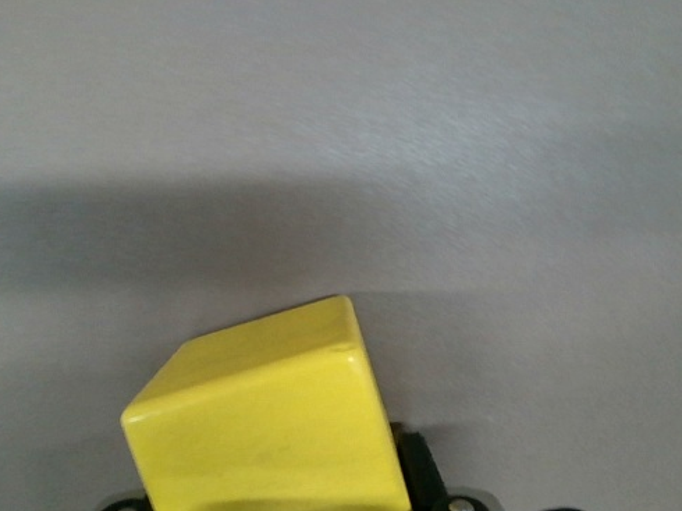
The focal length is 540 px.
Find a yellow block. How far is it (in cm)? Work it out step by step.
Position in the image: (260, 440)
Endpoints: (150, 495), (387, 423)
Size in the image = √((387 − 150)² + (495 − 423)²) = 248 px
True size ≈ 4.9 cm
Distance = focal length × true size ÷ size in the image = 540 × 4.9 ÷ 248 = 10.7 cm
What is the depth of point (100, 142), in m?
0.141
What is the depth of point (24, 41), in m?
0.136
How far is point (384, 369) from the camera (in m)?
0.154
